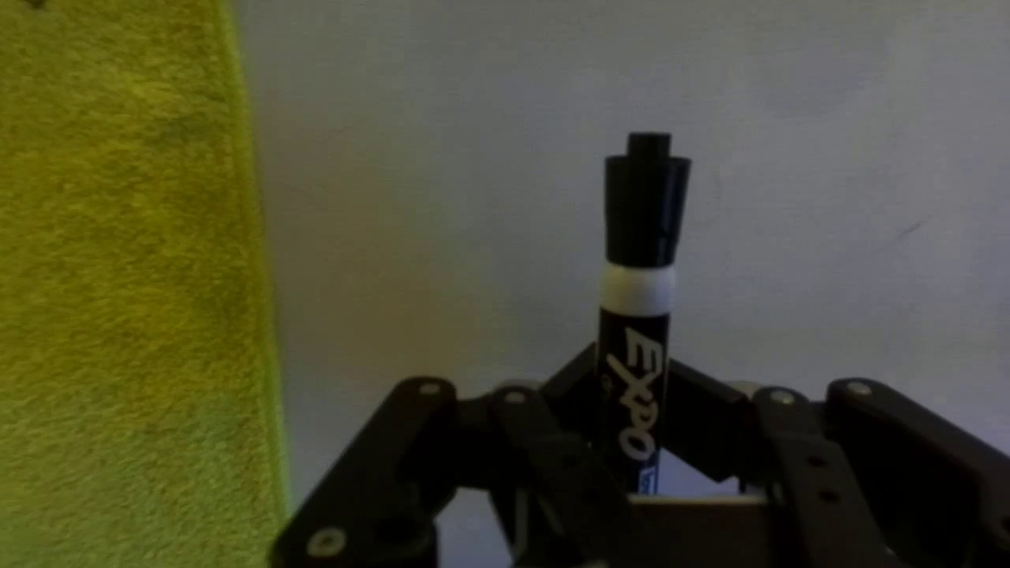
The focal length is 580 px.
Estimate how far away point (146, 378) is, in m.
0.189
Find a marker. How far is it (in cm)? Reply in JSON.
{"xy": [639, 292], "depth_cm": 12.7}
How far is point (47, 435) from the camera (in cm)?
19.3
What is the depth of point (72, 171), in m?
0.179
